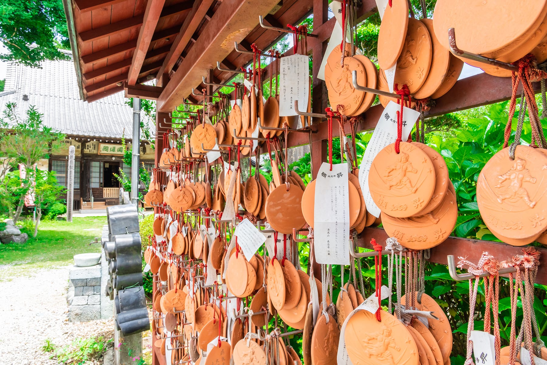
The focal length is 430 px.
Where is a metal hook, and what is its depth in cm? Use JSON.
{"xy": [476, 56], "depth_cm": 43.8}
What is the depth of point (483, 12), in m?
0.44
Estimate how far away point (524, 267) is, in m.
0.47
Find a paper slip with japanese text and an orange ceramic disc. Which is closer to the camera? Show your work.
Paper slip with japanese text: pixel (382, 141), depth ~ 62.7 cm
Orange ceramic disc: pixel (435, 65), depth ~ 54.1 cm
Compare the depths: 54.1 < 62.7
Closer: orange ceramic disc
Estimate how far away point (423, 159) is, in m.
0.52
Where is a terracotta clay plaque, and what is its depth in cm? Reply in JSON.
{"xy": [414, 57], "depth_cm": 56.5}
